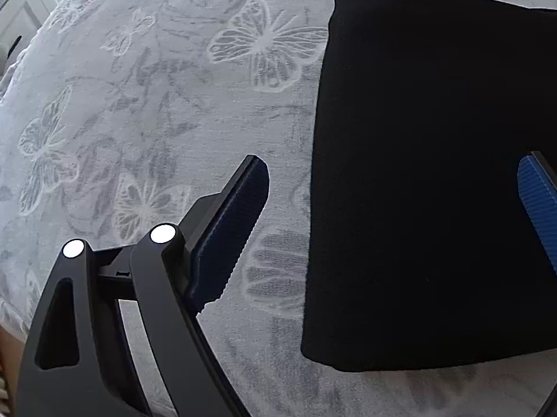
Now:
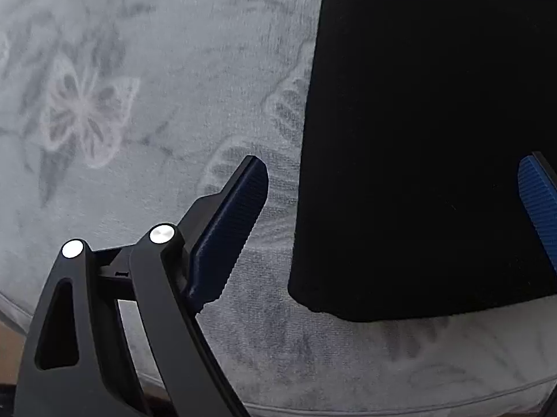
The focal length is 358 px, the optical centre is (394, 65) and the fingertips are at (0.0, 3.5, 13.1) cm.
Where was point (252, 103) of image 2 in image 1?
[282, 197]
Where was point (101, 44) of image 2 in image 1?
[156, 160]
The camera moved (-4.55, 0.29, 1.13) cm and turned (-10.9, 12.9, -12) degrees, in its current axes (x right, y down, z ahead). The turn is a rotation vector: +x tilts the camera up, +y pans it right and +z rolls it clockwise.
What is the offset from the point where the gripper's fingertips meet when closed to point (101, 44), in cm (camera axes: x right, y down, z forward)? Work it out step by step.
In image 1: (156, 160)
Lens distortion: too large to triangulate
Estimated depth ≈ 15.1 cm
Right of the camera ≈ -16.6 cm
Down from the camera ≈ -1.2 cm
From the fingertips = (right, down, depth) − fingertips = (-16.6, -1.2, 15.1) − (0.0, 3.5, 13.1) = (-16.6, -4.7, 2.0) cm
Between the fingers? no
